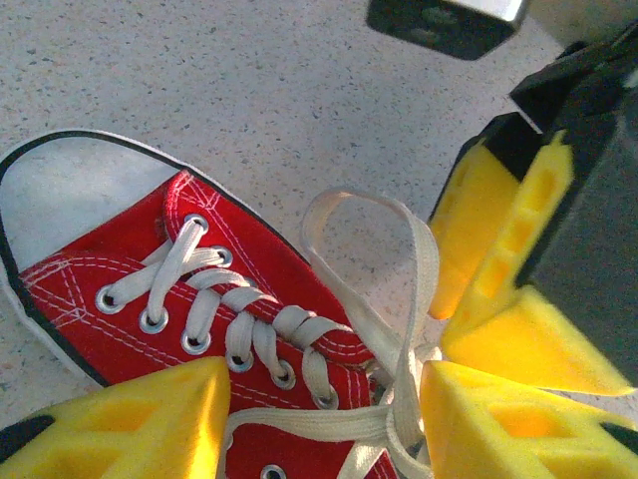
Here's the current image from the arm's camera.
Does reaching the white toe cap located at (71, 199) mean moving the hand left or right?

left

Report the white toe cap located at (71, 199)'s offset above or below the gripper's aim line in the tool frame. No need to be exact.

Approximately 2 cm up.

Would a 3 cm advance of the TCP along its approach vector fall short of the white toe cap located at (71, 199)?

yes

